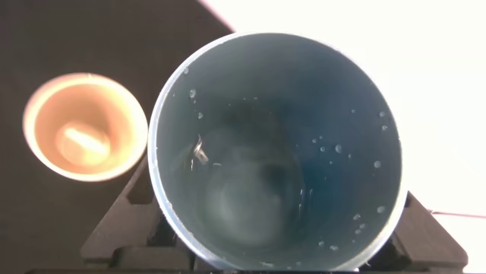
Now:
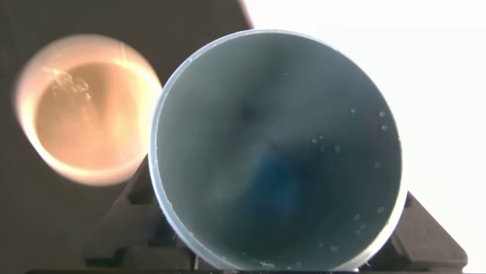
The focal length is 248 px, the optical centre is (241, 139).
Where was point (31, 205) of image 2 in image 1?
[83, 225]
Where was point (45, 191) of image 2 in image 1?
[91, 212]
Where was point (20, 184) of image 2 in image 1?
[70, 210]
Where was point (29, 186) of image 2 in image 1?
[77, 211]
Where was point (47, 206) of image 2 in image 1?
[95, 224]
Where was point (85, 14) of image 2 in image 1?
[77, 66]
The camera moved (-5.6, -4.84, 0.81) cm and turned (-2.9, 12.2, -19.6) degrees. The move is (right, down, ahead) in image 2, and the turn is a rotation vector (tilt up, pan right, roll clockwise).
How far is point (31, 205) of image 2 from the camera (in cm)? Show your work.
Match in image 1: (83, 225)
Lens distortion: small
Corrected for the turn = (83, 225) rotated by (2.9, -12.2, 19.6) degrees = (-24, 149)
Disparity in y = 149 - 205 = -56 px
Pixels from centre = 149 - 139 = 10 px
Depth = (focal length * move down - pixels from centre * move ahead) / disparity = (248 * (-4.84) - 10 * 0.81) / (-56) = (-1200.32 - 8.1) / (-56) = -1208.42 / (-56) = 21.6 cm
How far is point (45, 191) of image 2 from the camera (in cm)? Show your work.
Match in image 1: (91, 212)
Lens distortion: small
Corrected for the turn = (91, 212) rotated by (2.9, -12.2, 19.6) degrees = (-8, 137)
Disparity in y = 137 - 191 = -54 px
Pixels from centre = 137 - 139 = -2 px
Depth = (focal length * move down - pixels from centre * move ahead) / disparity = (248 * (-4.84) - (-2) * 0.81) / (-54) = (-1200.32 - (-1.62)) / (-54) = -1198.7 / (-54) = 22.2 cm
